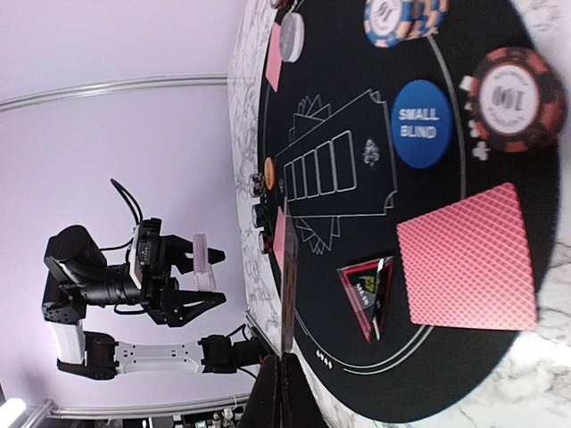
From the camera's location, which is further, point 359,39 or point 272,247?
point 272,247

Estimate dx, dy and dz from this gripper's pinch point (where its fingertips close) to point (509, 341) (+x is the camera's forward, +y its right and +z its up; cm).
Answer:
(0.8, 10.2, -0.6)

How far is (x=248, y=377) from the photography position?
0.859 meters

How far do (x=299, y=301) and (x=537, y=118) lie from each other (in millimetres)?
347

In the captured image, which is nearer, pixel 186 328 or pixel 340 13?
pixel 340 13

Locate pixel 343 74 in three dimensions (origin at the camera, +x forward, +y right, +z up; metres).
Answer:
(0.226, 0.053, 0.110)

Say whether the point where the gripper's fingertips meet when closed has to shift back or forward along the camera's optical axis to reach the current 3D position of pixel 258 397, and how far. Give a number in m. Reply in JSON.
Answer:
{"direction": "back", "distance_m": 0.026}

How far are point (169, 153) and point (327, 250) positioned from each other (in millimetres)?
714

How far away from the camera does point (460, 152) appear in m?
0.128

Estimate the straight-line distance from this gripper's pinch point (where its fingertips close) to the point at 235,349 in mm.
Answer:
629

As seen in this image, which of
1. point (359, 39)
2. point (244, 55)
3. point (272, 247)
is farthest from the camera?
point (244, 55)

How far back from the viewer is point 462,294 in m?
0.131

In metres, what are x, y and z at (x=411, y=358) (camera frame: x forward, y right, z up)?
(0.169, 0.086, -0.095)

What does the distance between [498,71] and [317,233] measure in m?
0.241

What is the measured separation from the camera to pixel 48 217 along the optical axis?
749mm

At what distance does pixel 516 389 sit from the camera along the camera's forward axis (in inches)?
3.73

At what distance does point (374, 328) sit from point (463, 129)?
0.151 metres

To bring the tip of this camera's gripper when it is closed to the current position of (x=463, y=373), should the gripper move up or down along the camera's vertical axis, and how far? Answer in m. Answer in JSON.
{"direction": "down", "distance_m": 0.033}

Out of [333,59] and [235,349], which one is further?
[235,349]

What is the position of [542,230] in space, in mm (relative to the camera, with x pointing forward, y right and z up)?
(89, 103, -7)

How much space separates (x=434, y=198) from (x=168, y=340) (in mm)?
887

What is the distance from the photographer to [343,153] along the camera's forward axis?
24.5cm

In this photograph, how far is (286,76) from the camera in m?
0.352

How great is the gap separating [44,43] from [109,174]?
42.6 centimetres

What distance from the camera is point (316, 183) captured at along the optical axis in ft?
0.991

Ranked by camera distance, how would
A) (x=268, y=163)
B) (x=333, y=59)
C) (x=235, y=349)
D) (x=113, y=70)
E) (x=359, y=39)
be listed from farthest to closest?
(x=113, y=70) → (x=235, y=349) → (x=268, y=163) → (x=333, y=59) → (x=359, y=39)

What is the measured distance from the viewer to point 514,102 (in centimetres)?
8.4
